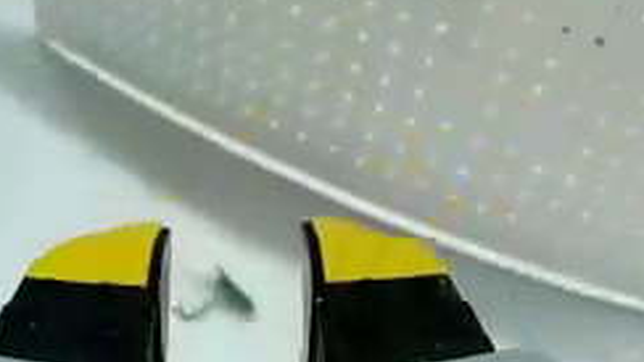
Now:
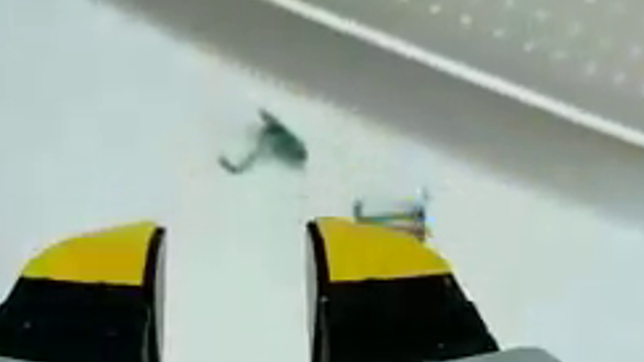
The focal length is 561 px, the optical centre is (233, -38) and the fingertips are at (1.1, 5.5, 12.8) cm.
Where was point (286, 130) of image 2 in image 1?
[235, 286]
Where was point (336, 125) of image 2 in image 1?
[283, 282]
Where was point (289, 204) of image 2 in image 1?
[238, 352]
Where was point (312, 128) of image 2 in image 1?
[261, 284]
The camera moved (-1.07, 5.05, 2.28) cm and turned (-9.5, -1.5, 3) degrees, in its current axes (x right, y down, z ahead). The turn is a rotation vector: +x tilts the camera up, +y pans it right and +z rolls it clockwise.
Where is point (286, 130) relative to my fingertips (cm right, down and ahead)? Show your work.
Match in image 1: (235, 286)
Lens distortion: too large to triangulate
Depth by eye ≈ 33.4 cm
Right of the camera ≈ 3.2 cm
Down from the camera ≈ 10.3 cm
From the fingertips = (right, down, depth) - fingertips = (3.2, 10.3, 33.4) - (1.1, 5.5, 12.8) = (2.1, 4.8, 20.6) cm
If I closed now, would that point be between the fingertips? no
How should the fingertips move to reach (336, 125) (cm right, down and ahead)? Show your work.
Match in image 1: (283, 282)
Lens distortion: too large to triangulate
Depth by eye ≈ 35.8 cm
Right of the camera ≈ 6.8 cm
Down from the camera ≈ 10.8 cm
From the fingertips = (right, down, depth) - fingertips = (6.8, 10.8, 35.8) - (1.1, 5.5, 12.8) = (5.7, 5.3, 23.0) cm
If I closed now, would that point be between the fingertips? no
